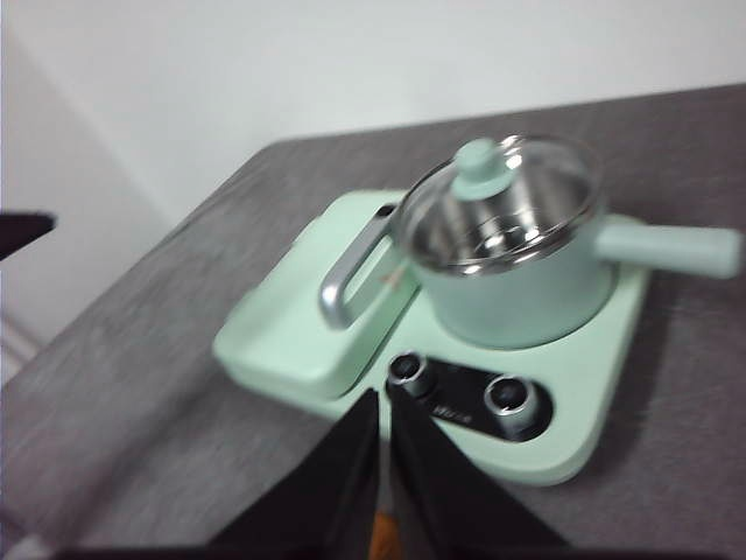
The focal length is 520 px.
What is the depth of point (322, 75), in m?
0.927
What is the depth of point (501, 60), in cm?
75.9
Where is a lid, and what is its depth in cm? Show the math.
Pixel: (495, 209)
Endpoints: (397, 215), (598, 194)
Apparent span = sqrt((598 - 397)^2 + (215 - 194)^2) = 202 px
Actual span: about 15.6 cm
Distance from the camera = focal length * actual span / apparent span = 520 * 15.6 / 202 = 40.2 cm
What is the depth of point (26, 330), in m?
1.363
